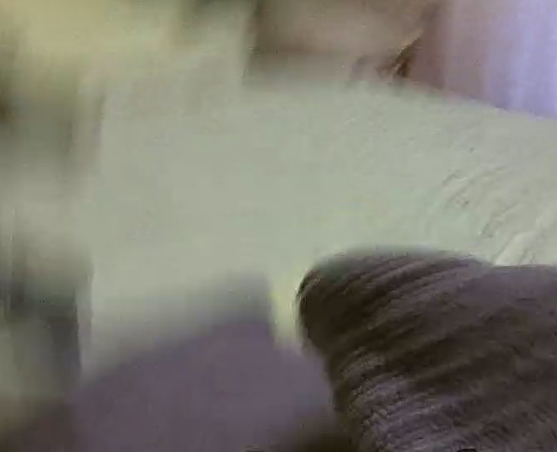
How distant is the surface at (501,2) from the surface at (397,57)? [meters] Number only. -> 0.38
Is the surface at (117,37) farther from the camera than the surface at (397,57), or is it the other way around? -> surface at (397,57)
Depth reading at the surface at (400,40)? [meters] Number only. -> 1.84
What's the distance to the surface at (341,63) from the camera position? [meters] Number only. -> 1.68
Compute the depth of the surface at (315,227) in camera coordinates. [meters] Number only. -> 0.55
